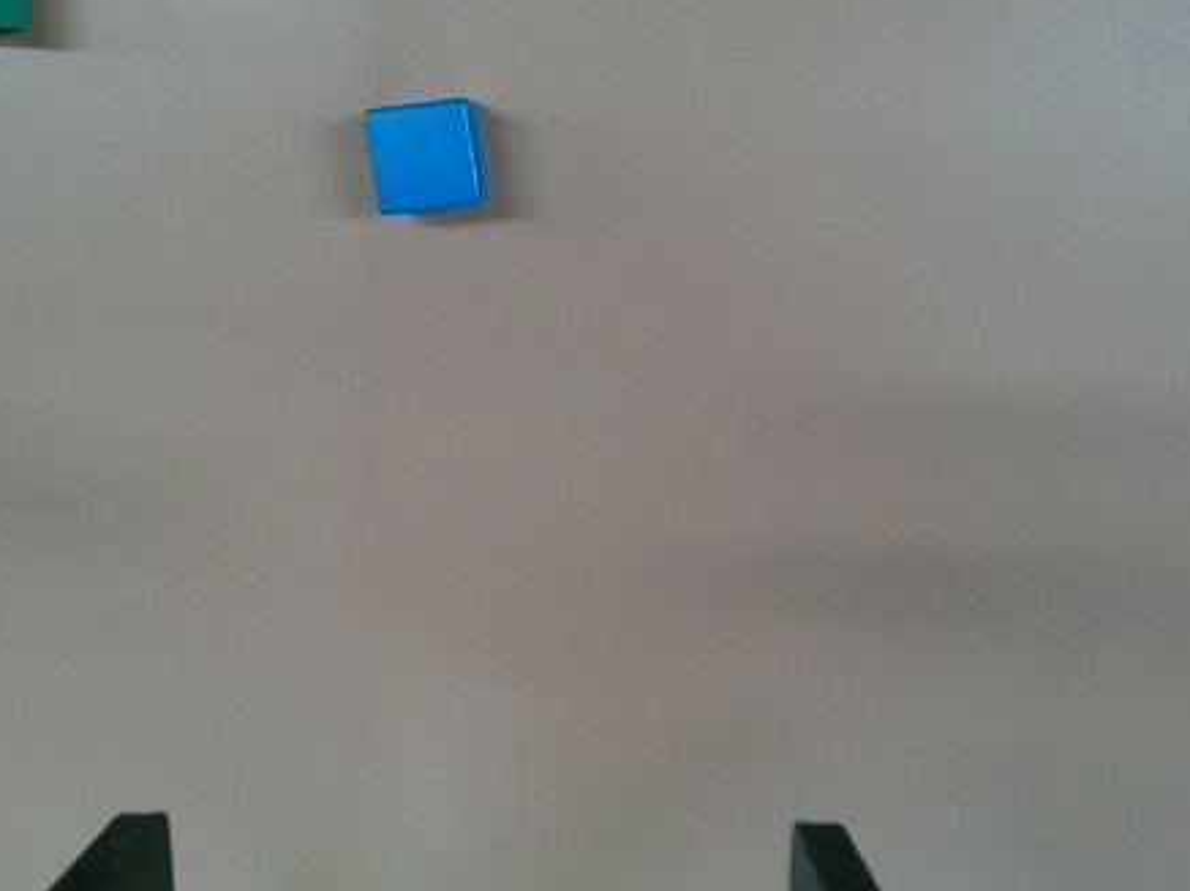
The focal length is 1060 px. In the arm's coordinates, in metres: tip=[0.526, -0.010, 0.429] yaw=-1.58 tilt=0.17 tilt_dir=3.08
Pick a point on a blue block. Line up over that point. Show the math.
Blue block: pixel (426, 145)
Going straight down, the gripper lands at: (541, 347)
Offset right in the image ≈ -0.052 m
Offset up in the image ≈ 0.107 m
Image right, in the arm's axes = (cos(yaw), sin(yaw)) = (cos(-1.58), sin(-1.58)) = (-0.009, -1.000)
Image up, in the arm's axes = (-sin(yaw), cos(yaw)) = (1.000, -0.009)
Move = offset right * image right + offset up * image up = -0.052 * (-0.009, -1.000) + 0.107 * (1.000, -0.009) = (0.107, 0.051) m
Goal = tip + move = (0.526, -0.010) + (0.107, 0.051) = (0.633, 0.041) m
Length of the move = sqrt(0.107^2 + 0.051^2) = 0.119 m
Lined up before moving (within 0.02 m)? 0.119 >= 0.02, so no
